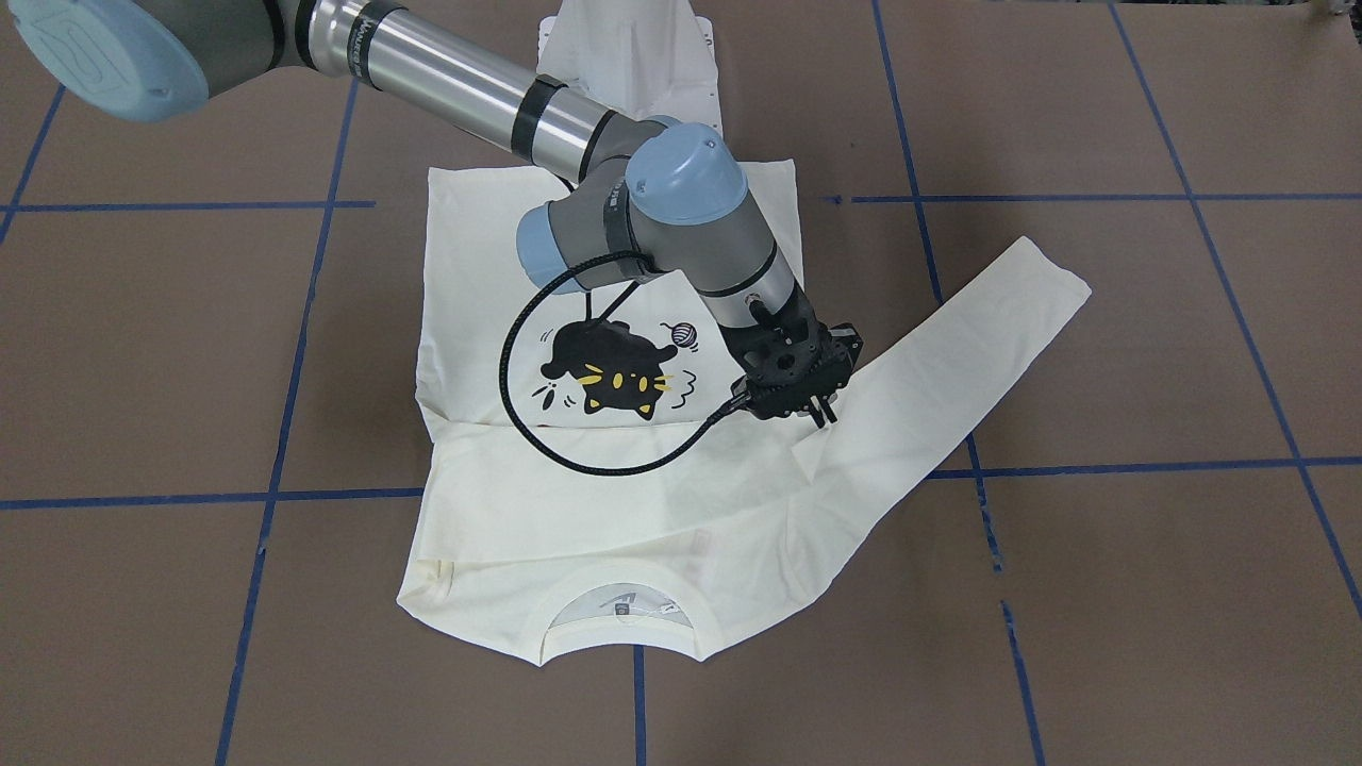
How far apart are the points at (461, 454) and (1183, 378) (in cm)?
88.8
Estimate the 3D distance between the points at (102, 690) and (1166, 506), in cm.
115.1
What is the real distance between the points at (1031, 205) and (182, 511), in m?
1.125
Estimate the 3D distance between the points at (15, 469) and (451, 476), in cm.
48.2
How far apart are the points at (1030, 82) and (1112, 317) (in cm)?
41.4
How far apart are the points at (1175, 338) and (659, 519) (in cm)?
71.0
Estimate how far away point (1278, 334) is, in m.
0.961
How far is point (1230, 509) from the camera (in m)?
0.851
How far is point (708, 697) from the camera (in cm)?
74.6
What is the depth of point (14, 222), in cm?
93.5
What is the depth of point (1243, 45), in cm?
119.7
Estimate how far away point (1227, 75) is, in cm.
115.2
